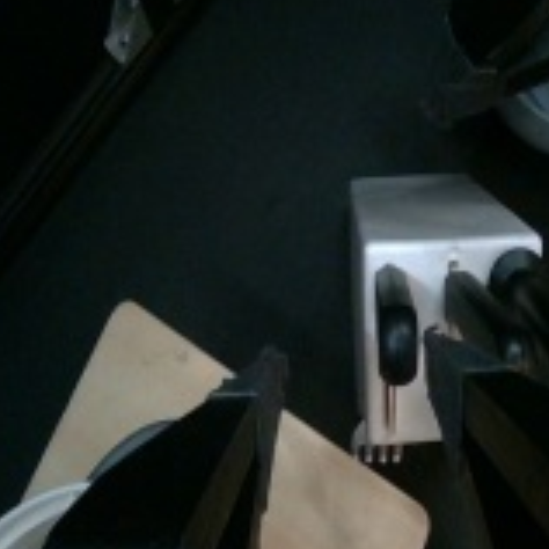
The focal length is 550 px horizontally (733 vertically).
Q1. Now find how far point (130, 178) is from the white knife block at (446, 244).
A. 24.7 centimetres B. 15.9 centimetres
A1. A

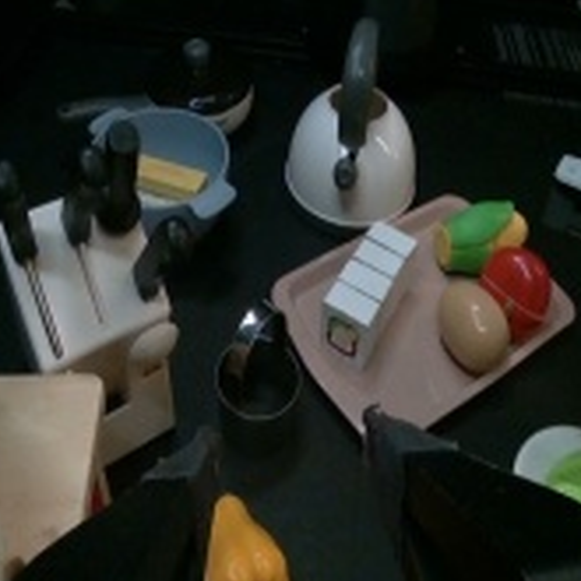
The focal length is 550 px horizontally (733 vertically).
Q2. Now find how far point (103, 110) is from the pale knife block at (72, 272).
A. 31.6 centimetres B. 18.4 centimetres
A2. A

